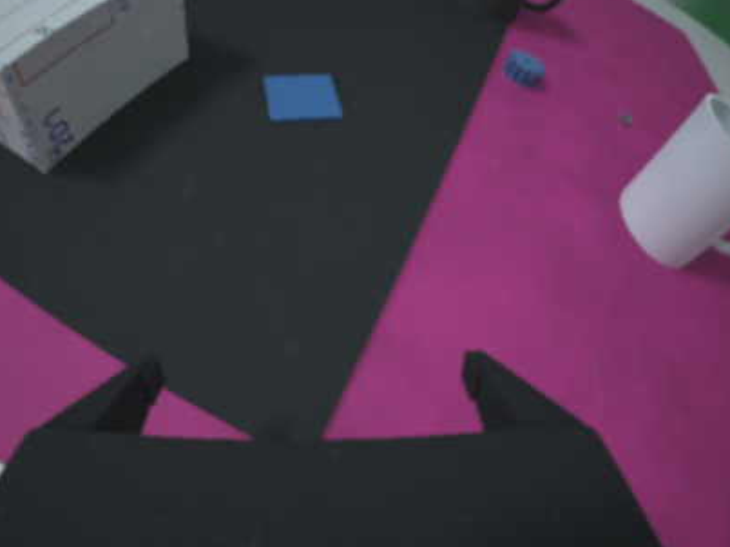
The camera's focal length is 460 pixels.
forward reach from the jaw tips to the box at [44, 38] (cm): 11.1
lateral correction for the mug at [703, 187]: right
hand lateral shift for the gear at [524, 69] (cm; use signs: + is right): +17.6
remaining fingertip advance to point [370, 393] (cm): 5.1
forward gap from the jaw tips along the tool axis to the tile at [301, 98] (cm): 20.8
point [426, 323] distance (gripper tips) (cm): 10.8
